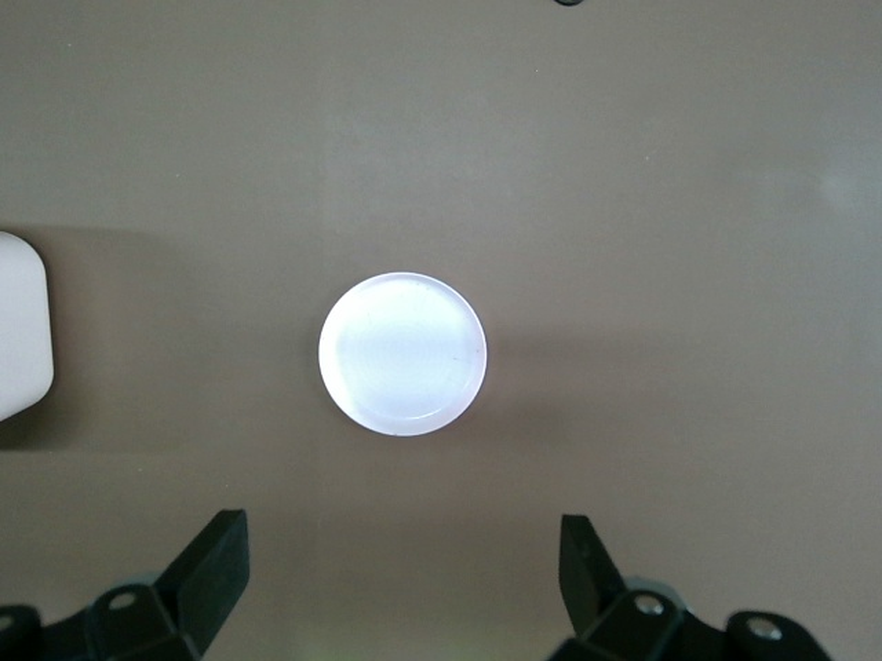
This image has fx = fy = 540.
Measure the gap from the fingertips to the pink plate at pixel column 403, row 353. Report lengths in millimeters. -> 445
